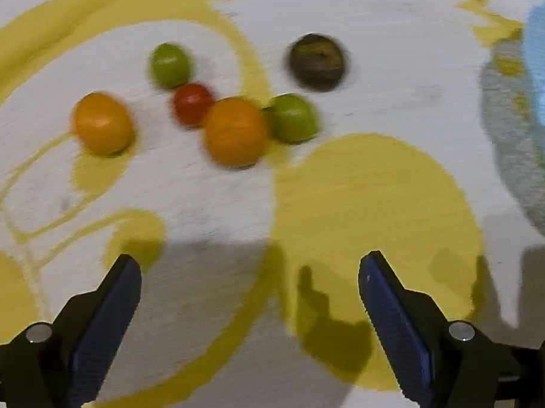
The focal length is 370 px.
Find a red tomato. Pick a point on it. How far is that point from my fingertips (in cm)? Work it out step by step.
Where the fingertips would meet: at (249, 257), depth ~ 13.1 cm
Red tomato: at (192, 100), depth ~ 21.2 cm
Ahead = object depth - fingertip depth = 21.2 - 13.1 = 8.1 cm
Right of the fingertips ~ -3.4 cm
Down from the fingertips ~ -7.1 cm
Total distance = sqrt(ahead**2 + right**2 + down**2) = sqrt(8.1**2 + (-3.4)**2 + (-7.1)**2) = 11.3 cm
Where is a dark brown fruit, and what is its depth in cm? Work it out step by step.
Location: (314, 60)
Edge pixels: (288, 53), (345, 71)
Size in the image = sqrt((345 - 288)**2 + (71 - 53)**2) = 60 px
Actual size ~ 3.8 cm
Distance = focal length * actual size / size in the image = 370 * 3.8 / 60 = 23.4 cm
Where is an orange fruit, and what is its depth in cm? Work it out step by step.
Location: (235, 125)
Edge pixels: (235, 97), (235, 167)
Size in the image = 167 - 97 = 70 px
Actual size ~ 3.9 cm
Distance = focal length * actual size / size in the image = 370 * 3.9 / 70 = 20.6 cm
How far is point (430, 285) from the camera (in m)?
0.187
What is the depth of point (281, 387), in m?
0.171
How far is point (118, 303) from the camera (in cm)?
9.6
